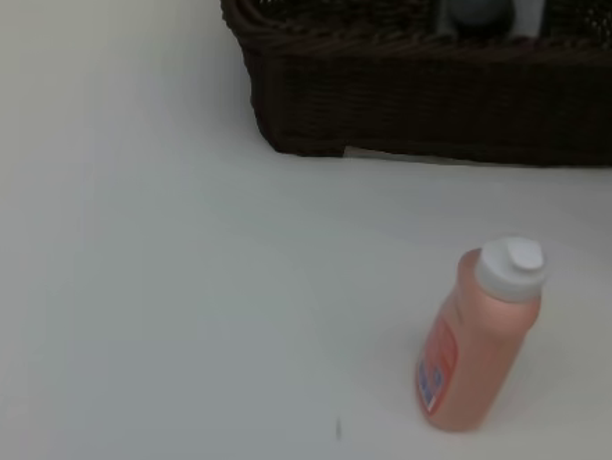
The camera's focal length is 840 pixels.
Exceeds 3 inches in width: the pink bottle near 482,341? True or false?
false
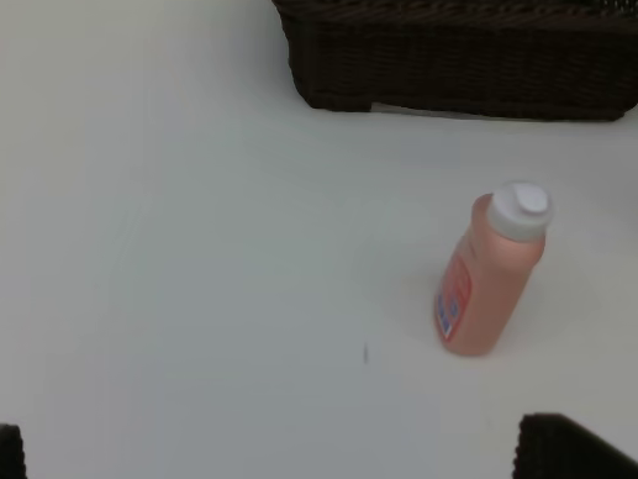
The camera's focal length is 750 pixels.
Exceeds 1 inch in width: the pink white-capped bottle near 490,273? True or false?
true
